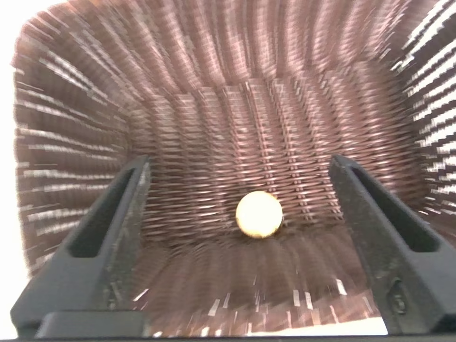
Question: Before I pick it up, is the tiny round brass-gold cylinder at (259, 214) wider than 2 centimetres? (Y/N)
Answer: Y

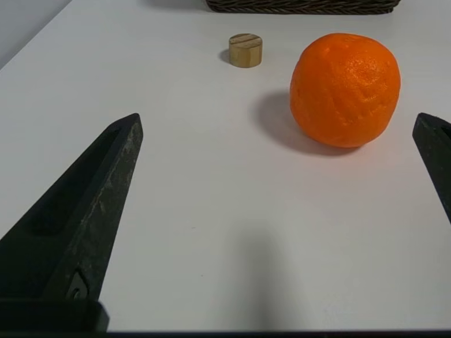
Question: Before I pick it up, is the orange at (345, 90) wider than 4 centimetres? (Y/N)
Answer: Y

